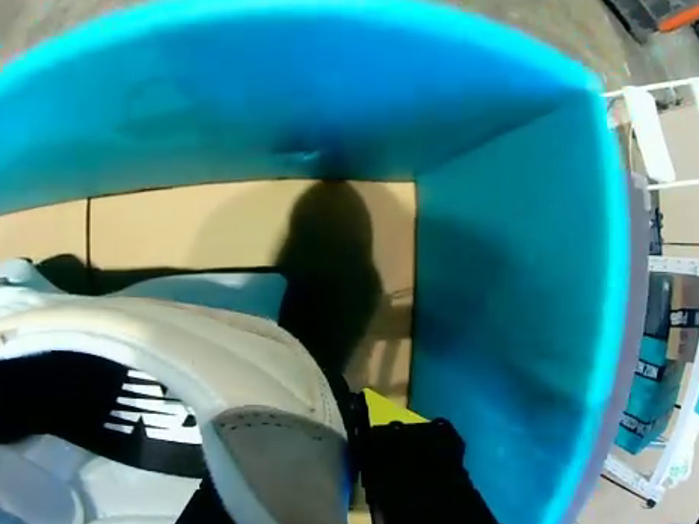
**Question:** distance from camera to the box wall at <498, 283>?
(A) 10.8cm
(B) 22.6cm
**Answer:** (A)

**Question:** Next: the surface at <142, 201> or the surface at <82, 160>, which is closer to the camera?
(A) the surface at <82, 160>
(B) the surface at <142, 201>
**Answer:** (A)

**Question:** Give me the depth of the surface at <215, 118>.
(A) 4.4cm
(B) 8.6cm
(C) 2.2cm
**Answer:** (B)

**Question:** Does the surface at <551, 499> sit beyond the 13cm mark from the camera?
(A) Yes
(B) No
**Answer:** (B)

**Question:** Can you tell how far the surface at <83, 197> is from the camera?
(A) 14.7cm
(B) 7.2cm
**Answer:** (A)

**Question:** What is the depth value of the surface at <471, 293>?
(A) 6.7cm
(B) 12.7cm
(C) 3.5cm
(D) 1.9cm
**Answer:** (B)

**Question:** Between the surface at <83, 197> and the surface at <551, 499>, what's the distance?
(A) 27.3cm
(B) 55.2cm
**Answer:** (A)

